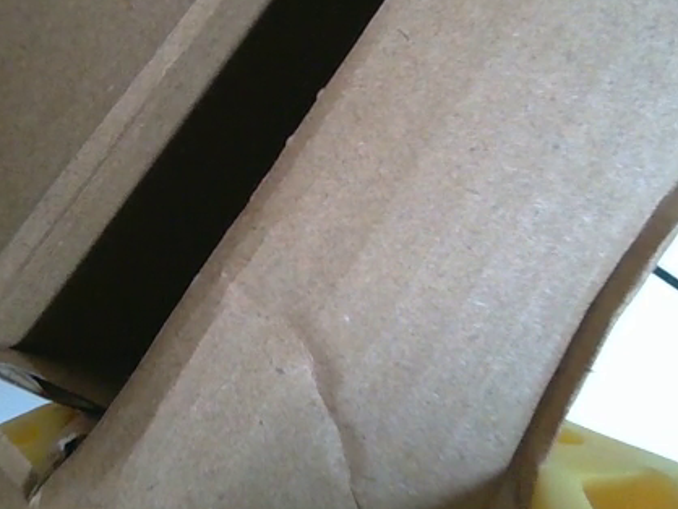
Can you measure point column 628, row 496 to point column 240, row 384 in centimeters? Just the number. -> 4
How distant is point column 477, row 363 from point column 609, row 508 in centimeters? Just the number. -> 2
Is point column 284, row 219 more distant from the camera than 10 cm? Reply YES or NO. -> NO
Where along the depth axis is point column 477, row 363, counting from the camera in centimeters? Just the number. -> 7
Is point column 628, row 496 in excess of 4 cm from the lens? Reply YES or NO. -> YES
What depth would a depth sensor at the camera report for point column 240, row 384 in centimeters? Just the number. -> 7
